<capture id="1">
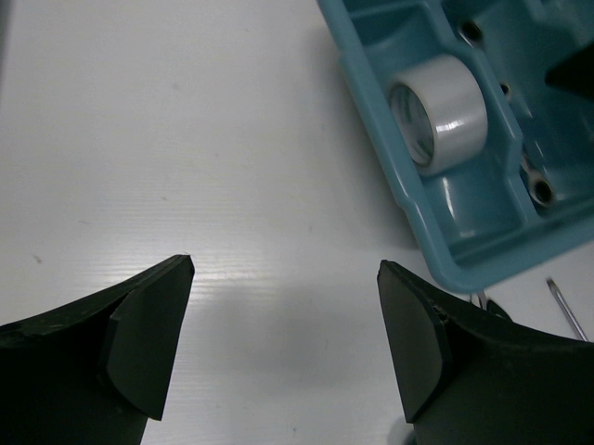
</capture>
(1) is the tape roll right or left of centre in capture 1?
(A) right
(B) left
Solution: A
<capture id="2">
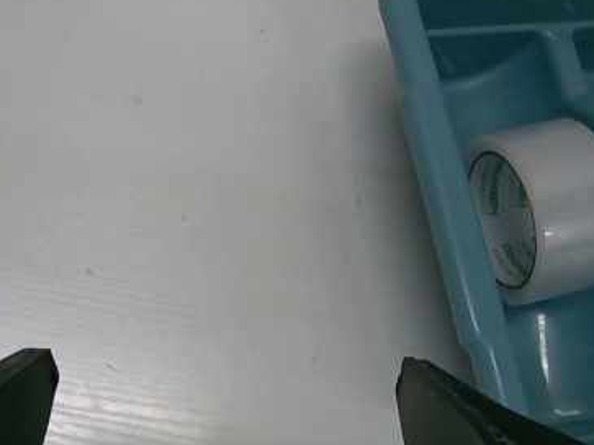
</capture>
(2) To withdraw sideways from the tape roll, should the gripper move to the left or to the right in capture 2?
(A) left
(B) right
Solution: A
